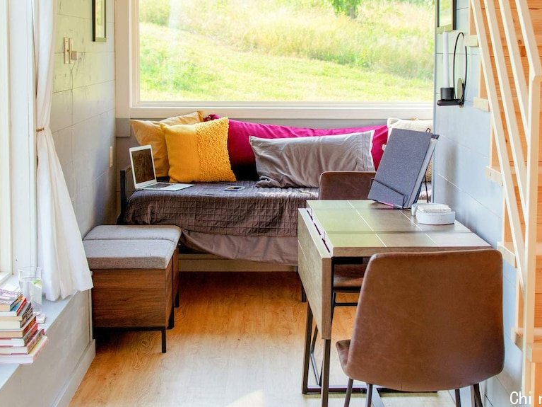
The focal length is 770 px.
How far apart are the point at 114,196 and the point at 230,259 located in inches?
33.1

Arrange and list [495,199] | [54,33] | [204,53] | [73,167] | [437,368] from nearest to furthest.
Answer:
1. [437,368]
2. [495,199]
3. [54,33]
4. [73,167]
5. [204,53]

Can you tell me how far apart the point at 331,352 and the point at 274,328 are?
1.31 ft

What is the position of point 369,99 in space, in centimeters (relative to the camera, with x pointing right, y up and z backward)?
(68, 72, -532)

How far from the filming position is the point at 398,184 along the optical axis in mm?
3061

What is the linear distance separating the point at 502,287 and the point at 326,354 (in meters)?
0.63

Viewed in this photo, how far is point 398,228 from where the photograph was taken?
2.69m

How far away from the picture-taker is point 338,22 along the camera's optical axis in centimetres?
526

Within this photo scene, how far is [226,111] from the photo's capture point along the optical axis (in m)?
5.13

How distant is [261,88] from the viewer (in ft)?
17.3

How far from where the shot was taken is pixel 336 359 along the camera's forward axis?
355 cm

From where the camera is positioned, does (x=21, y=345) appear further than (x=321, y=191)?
No

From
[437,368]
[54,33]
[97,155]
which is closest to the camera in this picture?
[437,368]

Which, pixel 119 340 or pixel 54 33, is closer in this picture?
pixel 54 33

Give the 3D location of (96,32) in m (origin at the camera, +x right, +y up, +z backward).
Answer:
(-0.98, 0.96, -4.34)

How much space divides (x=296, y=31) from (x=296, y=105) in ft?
1.64

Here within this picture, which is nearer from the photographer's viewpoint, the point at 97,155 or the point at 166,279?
the point at 166,279

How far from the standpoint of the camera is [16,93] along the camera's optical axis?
2.98 metres

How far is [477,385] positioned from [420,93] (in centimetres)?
331

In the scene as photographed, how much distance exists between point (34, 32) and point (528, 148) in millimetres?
1933

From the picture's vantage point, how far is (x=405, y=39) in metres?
5.29

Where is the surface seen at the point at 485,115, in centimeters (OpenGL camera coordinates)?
(74, 30, -263)

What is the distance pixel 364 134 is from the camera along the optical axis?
15.8 feet
